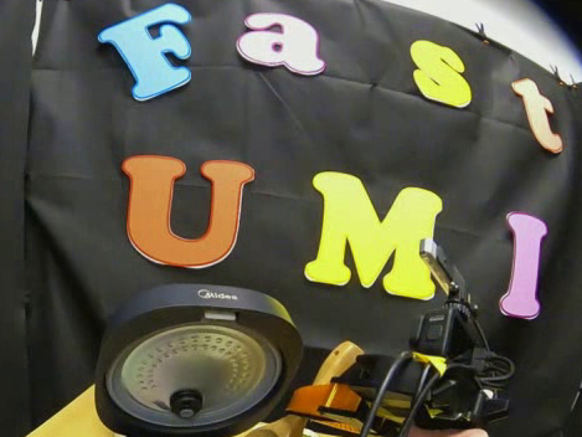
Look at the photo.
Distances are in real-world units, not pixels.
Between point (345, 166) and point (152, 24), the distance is six hundred twenty-nine millimetres.
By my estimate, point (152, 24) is nine hundred twenty-seven millimetres from the camera.
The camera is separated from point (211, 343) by three hundred sixty-two millimetres.
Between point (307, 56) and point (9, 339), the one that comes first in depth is point (9, 339).
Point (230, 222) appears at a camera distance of eight hundred sixty-seven millimetres.
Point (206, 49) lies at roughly nine hundred thirty-nine millimetres from the camera.
